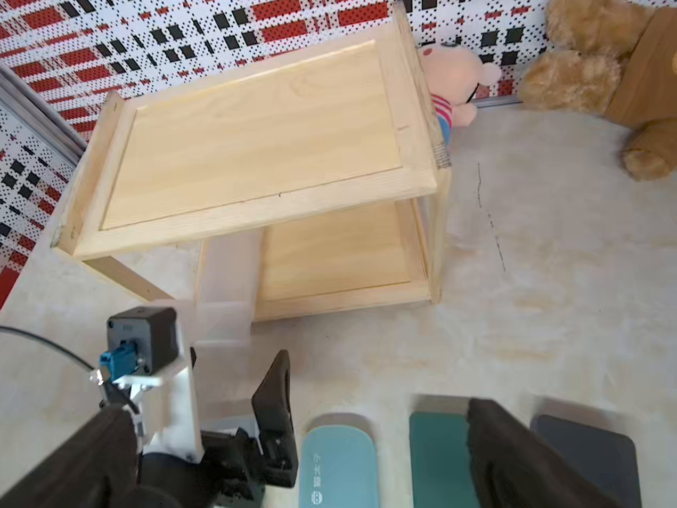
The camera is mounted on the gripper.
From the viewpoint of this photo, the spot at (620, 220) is 448 millimetres away.
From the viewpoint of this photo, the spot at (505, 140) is 525 millimetres away.
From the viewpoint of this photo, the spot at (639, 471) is 349 millimetres away.
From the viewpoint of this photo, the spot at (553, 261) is 440 millimetres away.
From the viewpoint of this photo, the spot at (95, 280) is 544 millimetres away.
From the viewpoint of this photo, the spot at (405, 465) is 375 millimetres away.
